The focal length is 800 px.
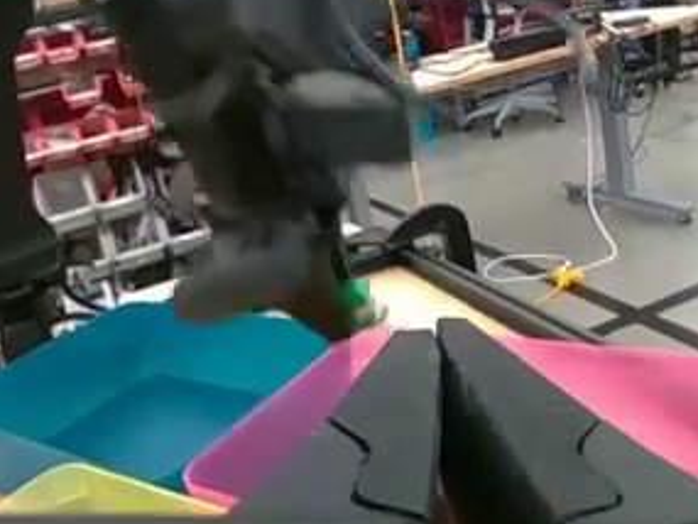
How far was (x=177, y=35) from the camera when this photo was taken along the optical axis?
326mm

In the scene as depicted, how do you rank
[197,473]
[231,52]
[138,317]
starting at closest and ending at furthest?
1. [231,52]
2. [197,473]
3. [138,317]

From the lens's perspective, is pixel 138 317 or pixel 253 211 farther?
pixel 138 317

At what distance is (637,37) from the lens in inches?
107.82

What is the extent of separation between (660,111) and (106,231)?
3.36m

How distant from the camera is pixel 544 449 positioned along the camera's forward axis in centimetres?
6.9

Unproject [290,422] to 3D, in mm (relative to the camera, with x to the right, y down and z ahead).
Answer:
(-35, 96, 485)

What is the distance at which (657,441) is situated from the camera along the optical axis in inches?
17.78

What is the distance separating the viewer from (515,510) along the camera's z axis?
0.229 ft

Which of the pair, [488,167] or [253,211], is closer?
[253,211]

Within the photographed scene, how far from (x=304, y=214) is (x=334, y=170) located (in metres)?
0.03

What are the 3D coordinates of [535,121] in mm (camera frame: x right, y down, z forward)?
(1146, -870, 4837)

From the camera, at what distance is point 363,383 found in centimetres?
8.5

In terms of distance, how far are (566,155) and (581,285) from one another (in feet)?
5.17

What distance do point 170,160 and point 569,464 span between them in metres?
2.40

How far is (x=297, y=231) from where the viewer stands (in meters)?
0.35

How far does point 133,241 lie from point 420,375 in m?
2.33

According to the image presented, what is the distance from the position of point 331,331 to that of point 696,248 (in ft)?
8.39

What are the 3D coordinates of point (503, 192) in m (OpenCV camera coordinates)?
(0.722, -0.330, 3.702)

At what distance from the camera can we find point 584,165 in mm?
3831

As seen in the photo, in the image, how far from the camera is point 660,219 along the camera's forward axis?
3004mm

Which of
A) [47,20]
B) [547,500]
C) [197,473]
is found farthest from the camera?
[47,20]
